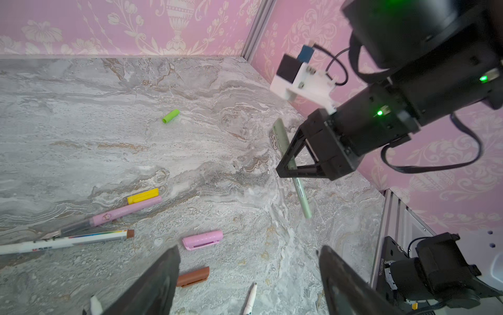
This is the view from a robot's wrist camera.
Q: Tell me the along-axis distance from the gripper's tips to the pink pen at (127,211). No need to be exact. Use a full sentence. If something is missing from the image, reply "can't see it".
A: In the gripper's forward direction, the gap from the tips to the pink pen at (127,211) measures 12 cm.
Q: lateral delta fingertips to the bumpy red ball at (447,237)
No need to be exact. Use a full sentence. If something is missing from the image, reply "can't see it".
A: can't see it
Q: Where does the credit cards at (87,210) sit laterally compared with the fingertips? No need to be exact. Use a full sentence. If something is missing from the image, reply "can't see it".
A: can't see it
